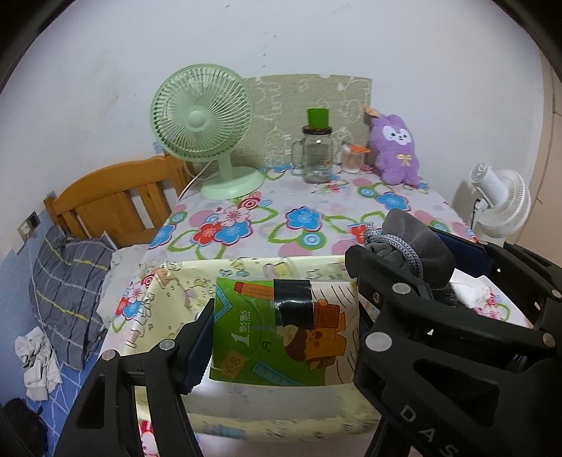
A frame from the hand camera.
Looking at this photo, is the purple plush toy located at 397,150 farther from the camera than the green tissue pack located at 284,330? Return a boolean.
true
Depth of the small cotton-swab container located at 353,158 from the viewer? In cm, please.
Approximately 53.3 centimetres.
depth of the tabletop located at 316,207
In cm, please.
Maybe 43.9 centimetres.
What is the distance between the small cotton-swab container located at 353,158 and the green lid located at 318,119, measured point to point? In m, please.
The distance is about 0.161 metres.
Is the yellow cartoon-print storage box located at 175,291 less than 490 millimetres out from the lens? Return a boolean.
true
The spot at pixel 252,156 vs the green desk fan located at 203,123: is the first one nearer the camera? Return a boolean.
false
